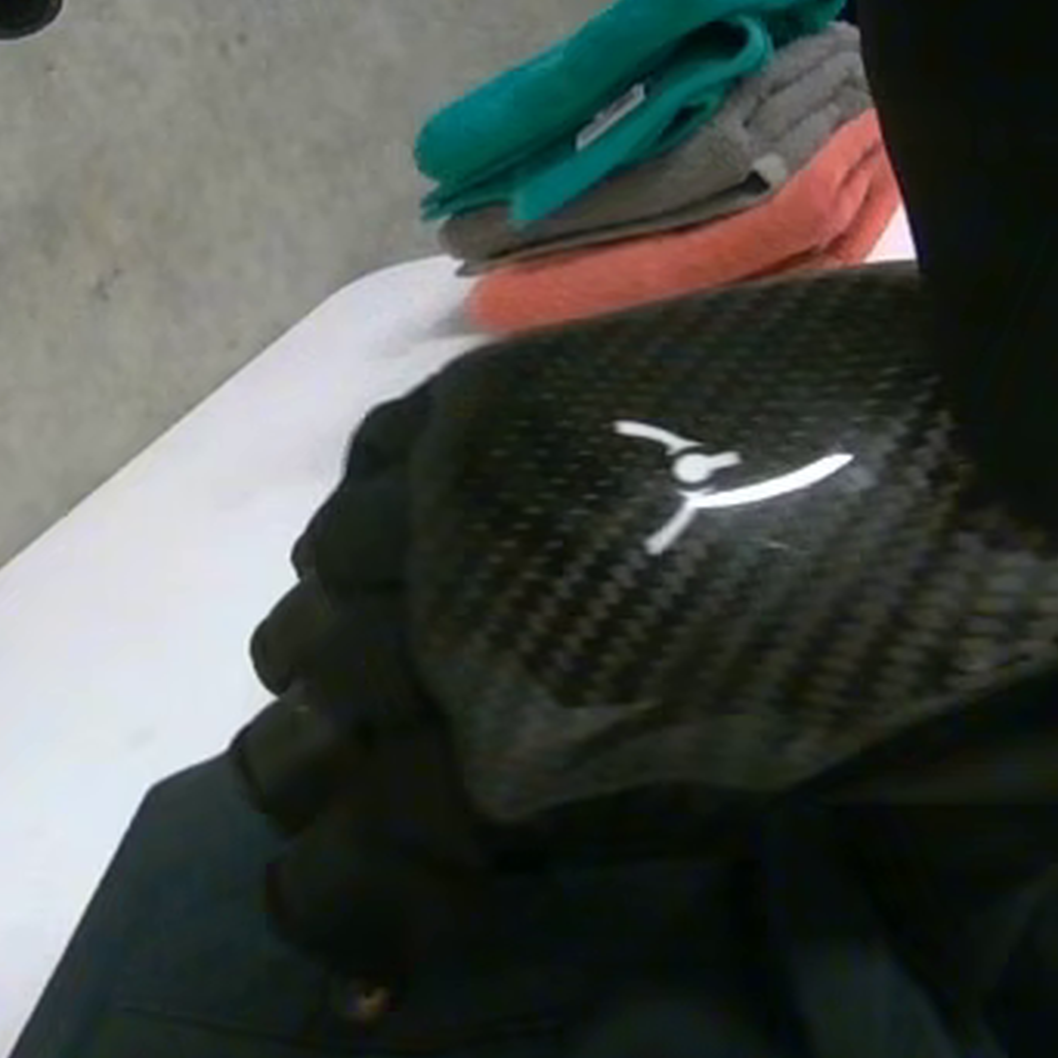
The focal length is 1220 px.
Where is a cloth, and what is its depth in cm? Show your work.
Location: (617, 97)
Edges: (588, 24), (673, 142)
Size in pixels = √((673 - 588)² + (142 - 24)²) = 145 px
Actual size ≈ 6.9 cm
Depth = focal length × actual size / size in pixels = 1220 × 6.9 / 145 = 58.1 cm
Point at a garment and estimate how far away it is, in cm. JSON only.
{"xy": [830, 215], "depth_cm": 55.3}
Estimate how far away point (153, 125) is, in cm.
85.9
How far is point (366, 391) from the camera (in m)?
0.726
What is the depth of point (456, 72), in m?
1.158
